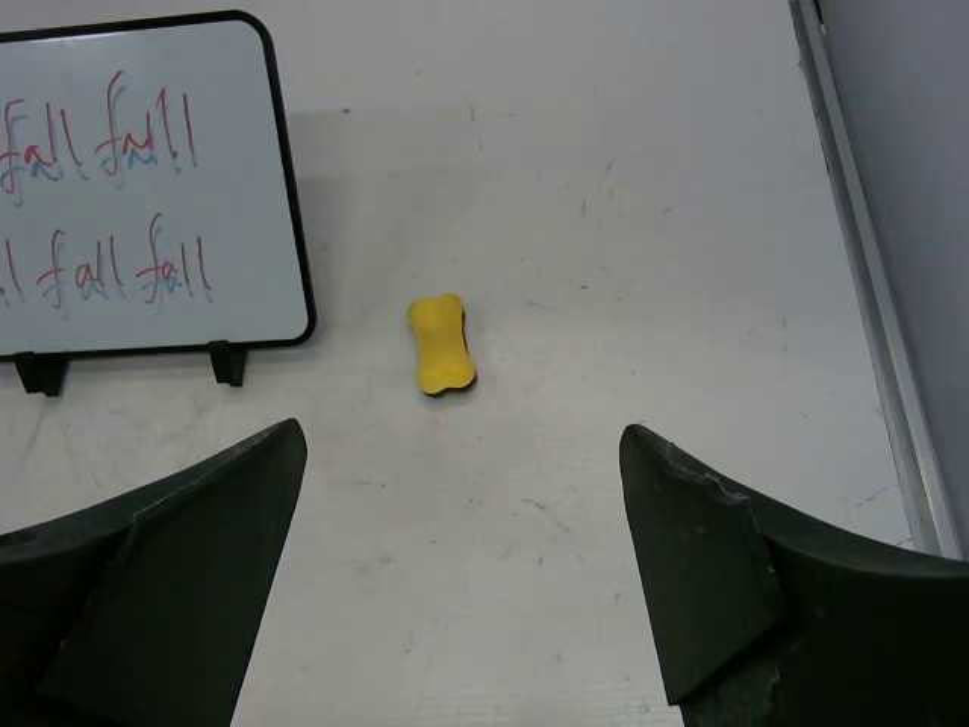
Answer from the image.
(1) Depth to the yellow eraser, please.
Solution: Approx. 16.1 in
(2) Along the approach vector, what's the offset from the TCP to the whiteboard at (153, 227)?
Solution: Approx. 9.6 in
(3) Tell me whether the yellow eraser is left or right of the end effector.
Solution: Left
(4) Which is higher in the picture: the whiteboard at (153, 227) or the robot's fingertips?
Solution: The whiteboard at (153, 227)
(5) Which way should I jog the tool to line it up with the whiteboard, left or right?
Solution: Left
